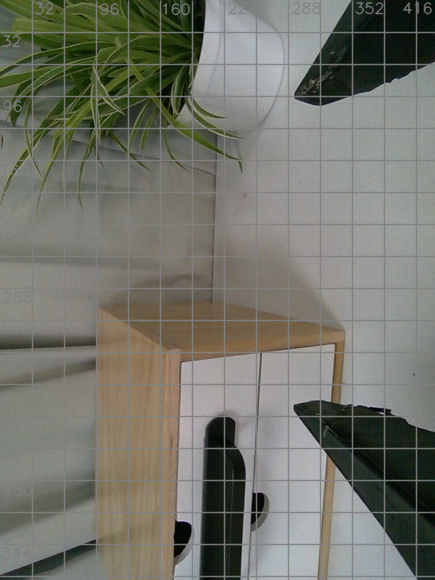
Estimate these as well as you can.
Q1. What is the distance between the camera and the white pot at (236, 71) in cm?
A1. ~44.7 centimeters

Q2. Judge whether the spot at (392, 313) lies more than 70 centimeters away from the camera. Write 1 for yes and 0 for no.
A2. 0

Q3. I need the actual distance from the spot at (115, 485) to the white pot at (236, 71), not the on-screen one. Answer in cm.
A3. ~53.2 centimeters

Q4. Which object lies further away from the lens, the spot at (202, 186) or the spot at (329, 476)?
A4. the spot at (202, 186)

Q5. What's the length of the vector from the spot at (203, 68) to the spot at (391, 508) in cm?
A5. ~47.2 centimeters

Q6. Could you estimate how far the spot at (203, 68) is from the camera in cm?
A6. ~42.4 centimeters

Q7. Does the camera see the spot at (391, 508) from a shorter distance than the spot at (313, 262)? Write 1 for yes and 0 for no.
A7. 1

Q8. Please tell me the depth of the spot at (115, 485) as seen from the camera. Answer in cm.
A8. ~43.6 centimeters

